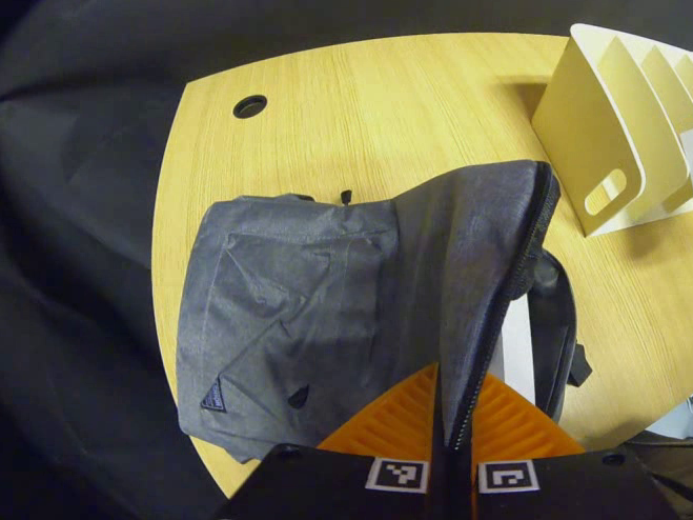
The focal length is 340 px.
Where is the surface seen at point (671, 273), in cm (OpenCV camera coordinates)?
(43.9, 3.4, 30.3)

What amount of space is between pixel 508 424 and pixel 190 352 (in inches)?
12.60

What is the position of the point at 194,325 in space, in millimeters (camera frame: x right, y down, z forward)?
(-166, 79, 327)

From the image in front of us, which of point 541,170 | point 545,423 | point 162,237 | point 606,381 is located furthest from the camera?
point 162,237

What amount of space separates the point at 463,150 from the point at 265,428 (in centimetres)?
43.9

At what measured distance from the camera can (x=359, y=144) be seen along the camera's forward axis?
1.387 feet

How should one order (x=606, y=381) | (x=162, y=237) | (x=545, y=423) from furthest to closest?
(x=162, y=237) > (x=606, y=381) > (x=545, y=423)

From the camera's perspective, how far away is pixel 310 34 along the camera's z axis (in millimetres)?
473

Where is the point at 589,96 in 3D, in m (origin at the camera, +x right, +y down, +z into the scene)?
(0.257, -0.209, 0.258)

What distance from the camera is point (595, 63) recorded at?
0.938 ft

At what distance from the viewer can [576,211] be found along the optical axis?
34.8cm

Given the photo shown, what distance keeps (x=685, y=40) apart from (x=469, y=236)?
885 millimetres

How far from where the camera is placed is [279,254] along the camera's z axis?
0.345 m

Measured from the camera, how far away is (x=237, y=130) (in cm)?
46.1

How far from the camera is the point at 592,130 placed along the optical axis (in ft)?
0.899

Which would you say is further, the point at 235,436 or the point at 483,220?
the point at 235,436

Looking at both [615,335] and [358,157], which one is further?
[358,157]

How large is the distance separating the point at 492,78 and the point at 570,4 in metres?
0.322

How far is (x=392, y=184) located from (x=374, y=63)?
0.287 metres

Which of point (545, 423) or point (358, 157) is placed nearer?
point (545, 423)

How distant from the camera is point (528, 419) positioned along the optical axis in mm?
86

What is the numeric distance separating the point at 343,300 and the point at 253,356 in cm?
11.0

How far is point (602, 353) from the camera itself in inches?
11.48
